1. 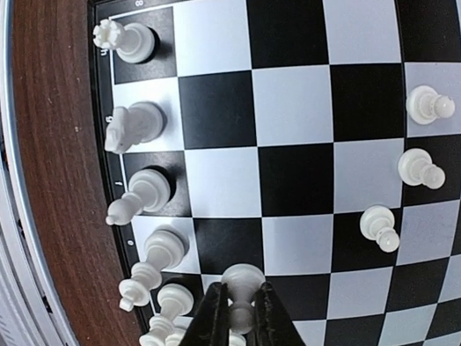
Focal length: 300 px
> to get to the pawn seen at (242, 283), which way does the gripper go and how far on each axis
Right: 0.0 cm, then up: 0.6 cm, then forward: 0.1 cm.
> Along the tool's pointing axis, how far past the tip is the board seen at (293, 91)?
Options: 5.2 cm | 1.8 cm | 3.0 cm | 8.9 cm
5.2 cm
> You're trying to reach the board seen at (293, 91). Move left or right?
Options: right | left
right
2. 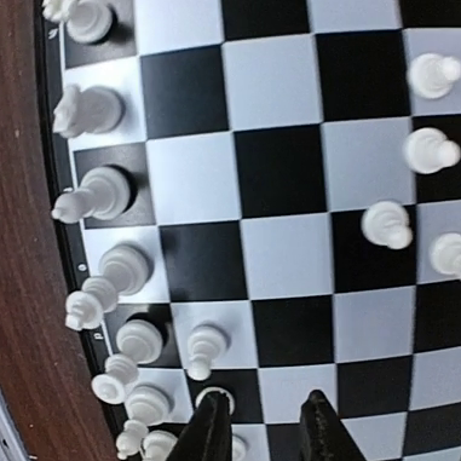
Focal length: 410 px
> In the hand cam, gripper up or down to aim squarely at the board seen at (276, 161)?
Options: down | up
up
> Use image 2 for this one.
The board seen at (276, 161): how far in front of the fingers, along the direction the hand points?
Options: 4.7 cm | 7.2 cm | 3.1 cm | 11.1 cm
7.2 cm
